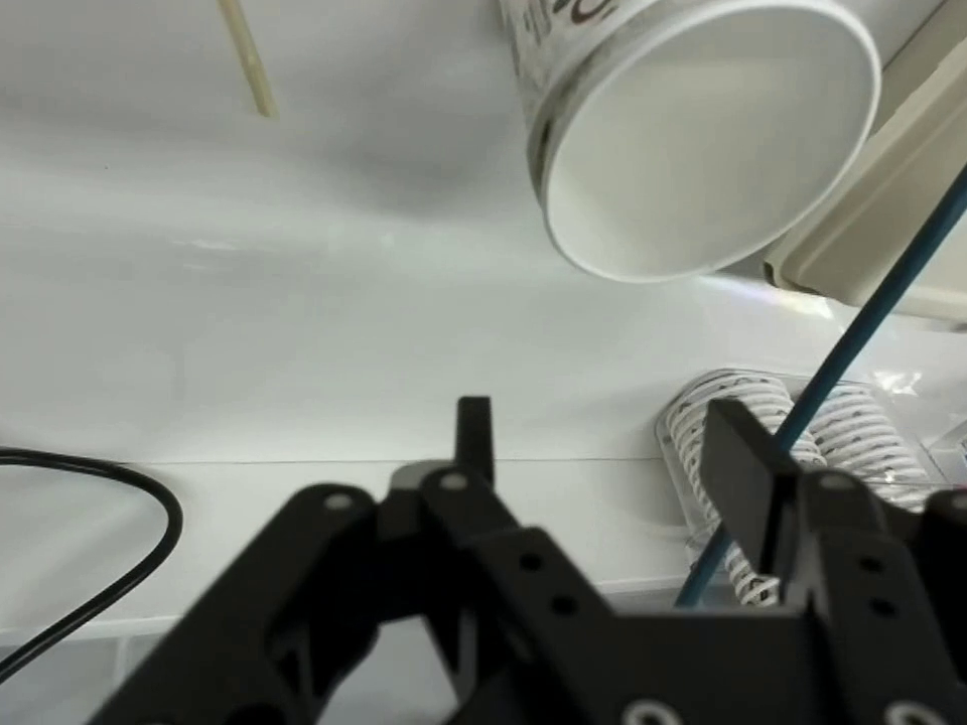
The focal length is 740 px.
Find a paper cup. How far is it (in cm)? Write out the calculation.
Position in the image: (719, 63)
Opposite edges: (529, 140), (862, 140)
Span in the image = 862 − 529 = 333 px
True span ≈ 8.2 cm
Distance from the camera = focal length × true span ÷ span in the image = 740 × 8.2 ÷ 333 = 18.2 cm
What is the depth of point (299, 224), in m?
0.336
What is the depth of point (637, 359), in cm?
48.6
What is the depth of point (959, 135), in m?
0.287
